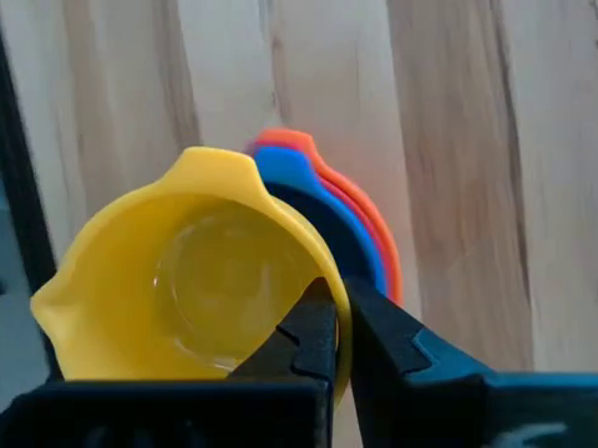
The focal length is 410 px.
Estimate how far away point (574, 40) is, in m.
0.149
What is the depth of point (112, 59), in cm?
18.8
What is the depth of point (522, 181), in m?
0.160
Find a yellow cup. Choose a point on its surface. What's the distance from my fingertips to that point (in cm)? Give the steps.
Where the fingertips would meet: pixel (341, 294), depth ≈ 10.9 cm
Yellow cup: pixel (192, 263), depth ≈ 12.8 cm
Ahead = object depth − fingertip depth = 12.8 − 10.9 = 1.9 cm
Right of the fingertips ≈ -4.5 cm
Down from the fingertips ≈ -0.7 cm
Straight-line distance = √(ahead² + right² + down²) = √(1.9² + (-4.5)² + (-0.7)²) = 4.9 cm
